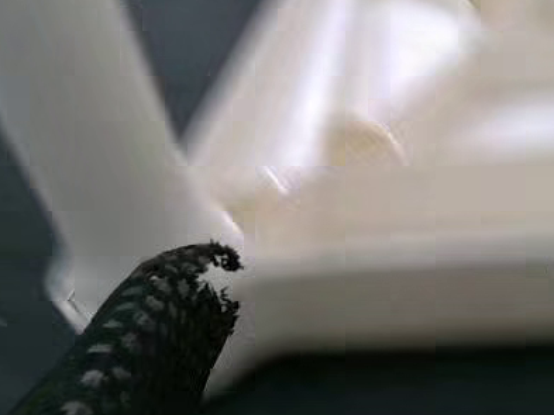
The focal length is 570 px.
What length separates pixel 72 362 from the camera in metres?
0.07

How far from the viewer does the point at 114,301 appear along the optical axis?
79 mm

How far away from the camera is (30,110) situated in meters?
0.15

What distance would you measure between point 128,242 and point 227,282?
79 millimetres

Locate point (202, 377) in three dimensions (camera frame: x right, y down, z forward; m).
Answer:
(-0.011, 0.025, 0.086)

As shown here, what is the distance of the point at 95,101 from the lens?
14.8 cm

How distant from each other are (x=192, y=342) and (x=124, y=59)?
87mm

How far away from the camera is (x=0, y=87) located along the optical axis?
0.477 feet

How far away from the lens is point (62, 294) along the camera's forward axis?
0.18 metres

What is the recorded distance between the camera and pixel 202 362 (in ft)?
0.28

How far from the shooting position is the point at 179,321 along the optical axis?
0.08 meters

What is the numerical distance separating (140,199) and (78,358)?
0.10m

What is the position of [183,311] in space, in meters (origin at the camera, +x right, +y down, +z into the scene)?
(-0.013, 0.015, 0.084)

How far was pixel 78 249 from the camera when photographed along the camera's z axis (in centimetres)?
17.0

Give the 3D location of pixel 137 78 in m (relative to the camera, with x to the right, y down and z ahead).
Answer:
(-0.035, -0.033, 0.150)
